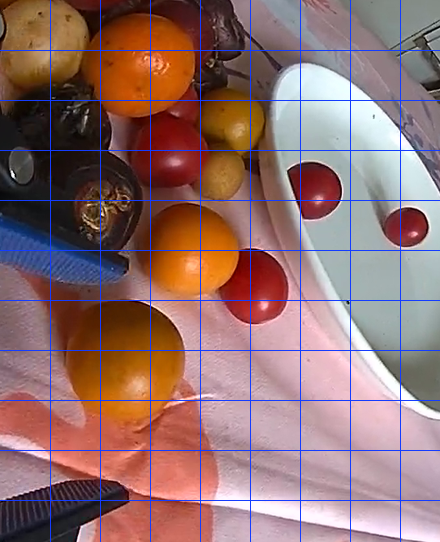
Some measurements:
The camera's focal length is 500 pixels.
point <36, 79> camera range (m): 0.181
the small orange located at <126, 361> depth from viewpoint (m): 0.142
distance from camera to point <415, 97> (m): 0.649
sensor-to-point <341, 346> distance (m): 0.243
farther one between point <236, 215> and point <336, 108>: point <336, 108>
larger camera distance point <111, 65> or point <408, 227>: point <408, 227>
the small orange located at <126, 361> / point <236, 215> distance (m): 0.131
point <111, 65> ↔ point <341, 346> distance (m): 0.168
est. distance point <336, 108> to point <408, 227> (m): 0.107
